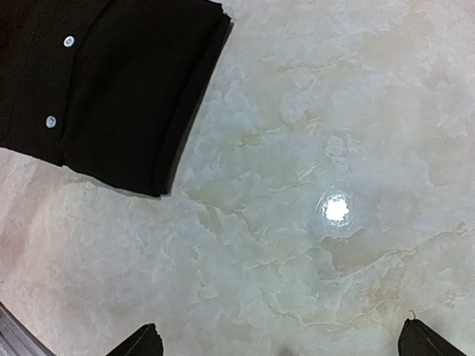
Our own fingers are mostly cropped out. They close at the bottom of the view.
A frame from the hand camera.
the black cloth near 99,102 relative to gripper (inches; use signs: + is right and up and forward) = [-7, +2, +8]
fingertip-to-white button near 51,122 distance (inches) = 11
